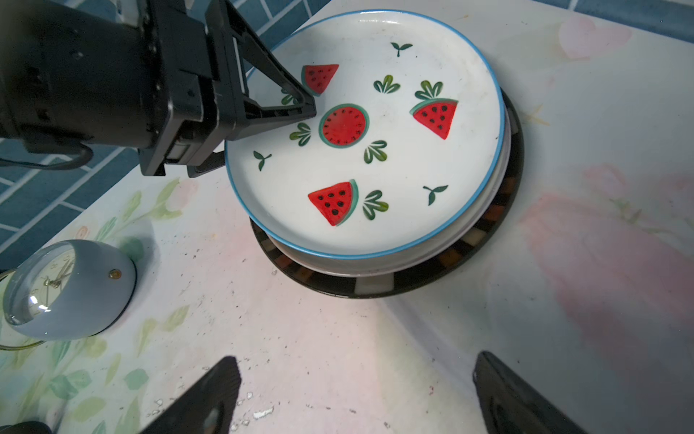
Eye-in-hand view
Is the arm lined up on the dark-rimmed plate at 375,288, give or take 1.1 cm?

no

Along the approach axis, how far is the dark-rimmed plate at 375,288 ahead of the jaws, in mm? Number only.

65

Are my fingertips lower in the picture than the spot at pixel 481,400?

no

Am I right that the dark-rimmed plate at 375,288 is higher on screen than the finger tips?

yes

